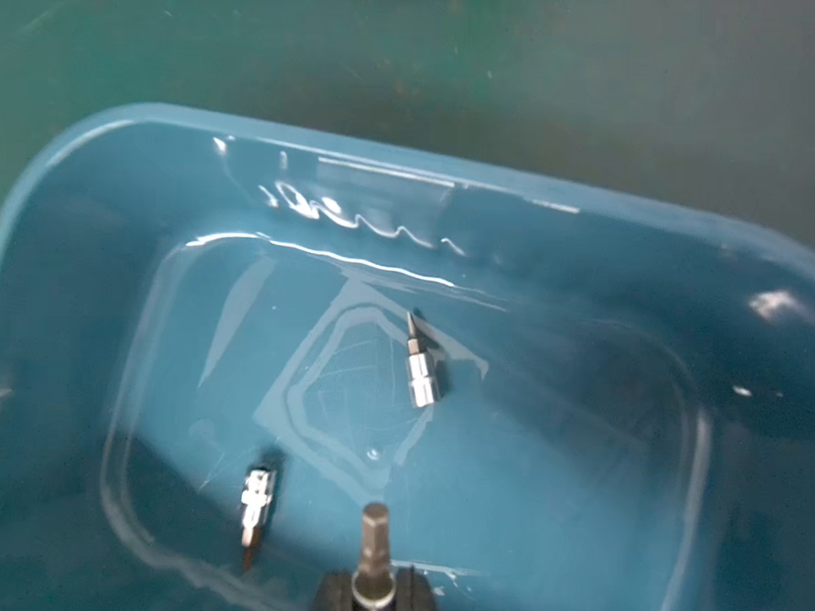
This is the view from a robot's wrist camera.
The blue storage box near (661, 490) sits 0.122 metres from the gripper's fingertips.
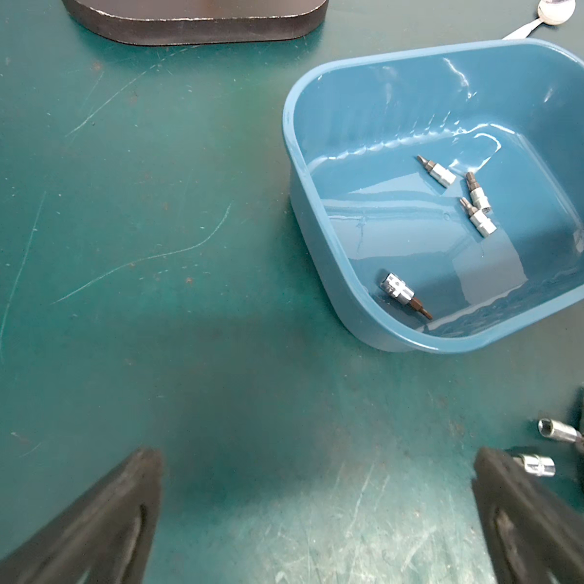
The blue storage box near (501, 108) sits 0.294 metres from the gripper's fingertips.
